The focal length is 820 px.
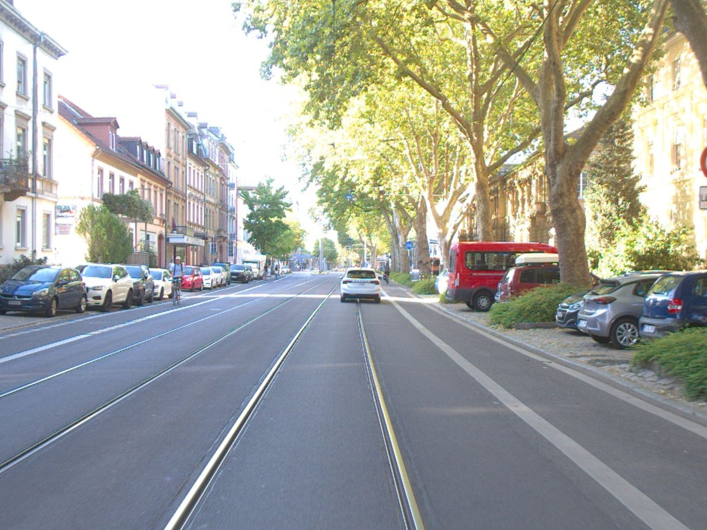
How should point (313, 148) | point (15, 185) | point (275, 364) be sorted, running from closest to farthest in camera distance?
1. point (275, 364)
2. point (15, 185)
3. point (313, 148)

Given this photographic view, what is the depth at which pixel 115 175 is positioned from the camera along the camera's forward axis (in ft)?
182

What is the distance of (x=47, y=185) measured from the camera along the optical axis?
138ft

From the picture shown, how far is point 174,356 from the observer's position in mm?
14058

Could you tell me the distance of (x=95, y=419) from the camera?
8252 mm

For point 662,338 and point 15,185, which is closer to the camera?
point 662,338

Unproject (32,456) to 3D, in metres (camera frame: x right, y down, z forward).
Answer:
(-2.63, 1.49, 6.71)

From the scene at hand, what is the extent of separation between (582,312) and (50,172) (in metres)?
33.0

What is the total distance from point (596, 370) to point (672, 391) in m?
2.50

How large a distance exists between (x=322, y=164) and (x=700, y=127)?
3479 cm

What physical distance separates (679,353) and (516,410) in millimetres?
3550

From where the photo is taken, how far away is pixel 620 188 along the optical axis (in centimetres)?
4103

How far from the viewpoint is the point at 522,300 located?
2322cm

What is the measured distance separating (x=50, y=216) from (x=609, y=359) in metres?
34.8

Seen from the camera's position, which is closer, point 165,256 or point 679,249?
point 679,249

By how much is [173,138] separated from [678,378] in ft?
226

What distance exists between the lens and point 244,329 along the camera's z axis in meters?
19.9

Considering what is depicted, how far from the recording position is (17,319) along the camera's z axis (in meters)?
23.7

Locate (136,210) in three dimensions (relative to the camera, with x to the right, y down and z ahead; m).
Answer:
(-14.28, -3.43, 54.08)

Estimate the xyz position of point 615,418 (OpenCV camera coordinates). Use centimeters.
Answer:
(288, 161, 900)

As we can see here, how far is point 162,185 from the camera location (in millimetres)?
70374

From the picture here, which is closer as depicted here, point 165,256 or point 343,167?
point 343,167

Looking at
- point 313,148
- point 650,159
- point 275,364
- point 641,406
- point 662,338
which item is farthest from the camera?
point 313,148
